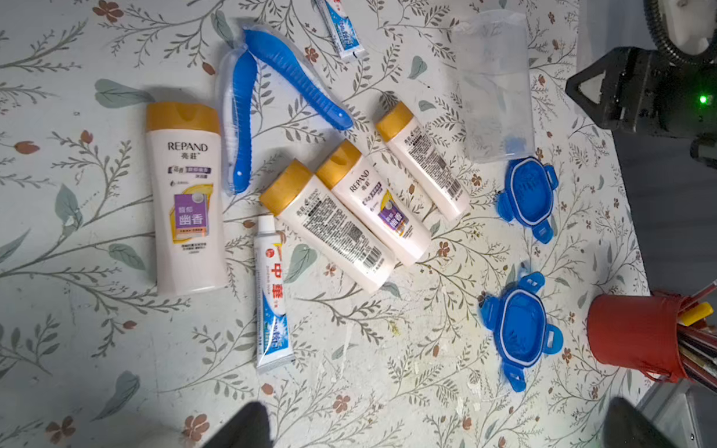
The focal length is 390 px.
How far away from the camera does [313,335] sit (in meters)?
0.330

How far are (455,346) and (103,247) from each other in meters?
0.298

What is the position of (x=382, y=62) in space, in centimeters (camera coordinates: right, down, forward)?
(2.7, -15.1, 38.1)

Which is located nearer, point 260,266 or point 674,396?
point 260,266

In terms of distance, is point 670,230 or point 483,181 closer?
point 483,181

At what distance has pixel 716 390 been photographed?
1.203ft

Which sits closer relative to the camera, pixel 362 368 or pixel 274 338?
pixel 274 338

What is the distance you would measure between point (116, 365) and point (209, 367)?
5.2 centimetres

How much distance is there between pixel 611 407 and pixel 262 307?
0.252m

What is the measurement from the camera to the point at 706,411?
597mm

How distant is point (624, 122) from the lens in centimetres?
29.1

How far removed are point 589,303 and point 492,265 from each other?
0.198m

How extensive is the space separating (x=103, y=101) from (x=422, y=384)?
1.062ft

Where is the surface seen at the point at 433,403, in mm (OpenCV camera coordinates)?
(75, 159, 375)

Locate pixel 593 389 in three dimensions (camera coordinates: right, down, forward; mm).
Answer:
(318, 210, 489)

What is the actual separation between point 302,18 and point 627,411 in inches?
14.01

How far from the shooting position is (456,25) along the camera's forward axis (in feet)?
1.328

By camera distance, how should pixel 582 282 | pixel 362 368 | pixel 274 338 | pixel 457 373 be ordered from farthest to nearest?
pixel 582 282 > pixel 457 373 > pixel 362 368 > pixel 274 338

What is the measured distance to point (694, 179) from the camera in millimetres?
528

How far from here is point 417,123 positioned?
36.7cm

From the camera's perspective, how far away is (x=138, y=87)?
11.47 inches

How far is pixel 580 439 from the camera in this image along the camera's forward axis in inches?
18.49

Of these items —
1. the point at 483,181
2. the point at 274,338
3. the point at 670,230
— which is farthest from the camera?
the point at 670,230
